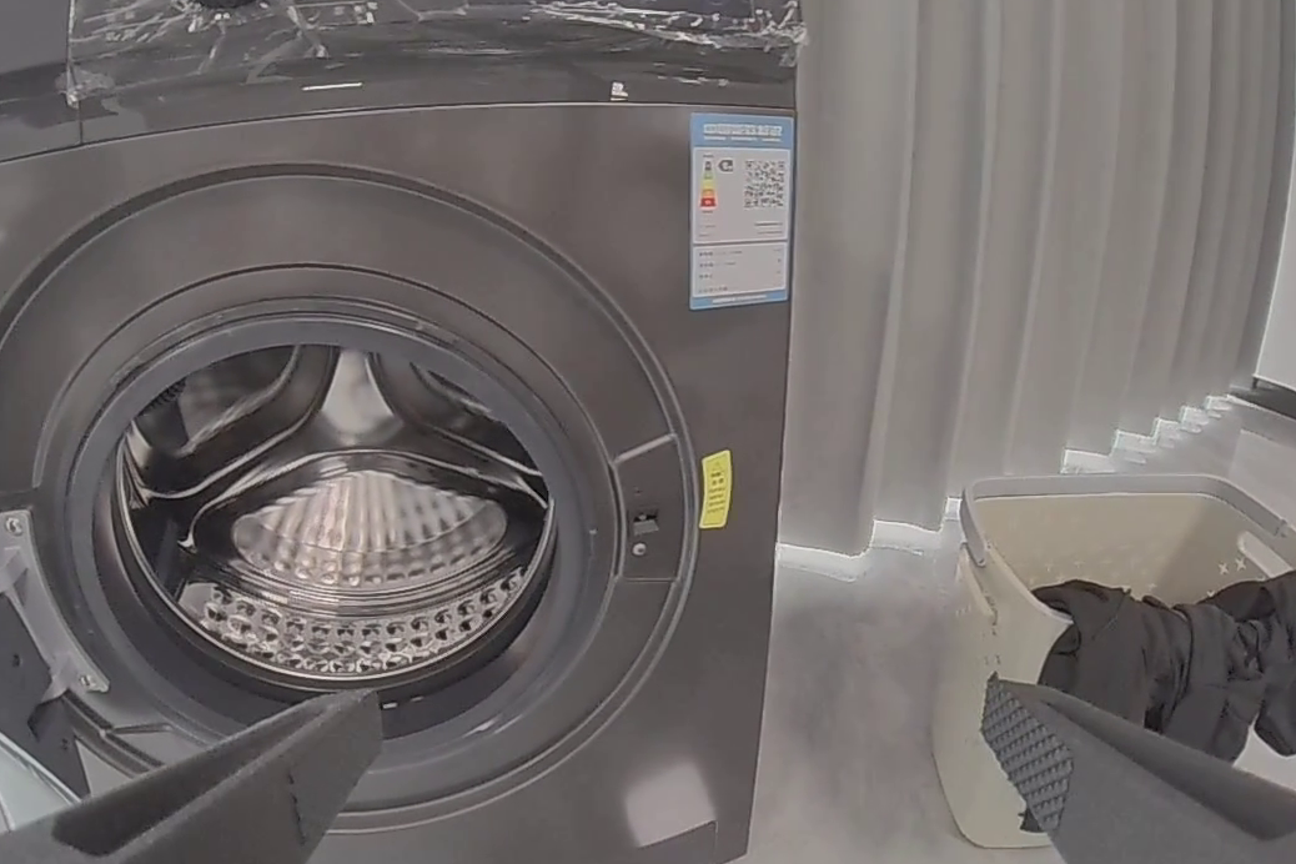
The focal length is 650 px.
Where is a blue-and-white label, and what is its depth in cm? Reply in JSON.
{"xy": [738, 201], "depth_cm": 35.8}
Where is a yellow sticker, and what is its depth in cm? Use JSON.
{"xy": [722, 461], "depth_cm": 40.6}
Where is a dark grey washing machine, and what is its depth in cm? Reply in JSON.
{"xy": [306, 261], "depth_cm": 29.2}
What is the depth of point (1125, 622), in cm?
41.6
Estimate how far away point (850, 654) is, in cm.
89.6
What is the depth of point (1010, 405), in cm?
118.0
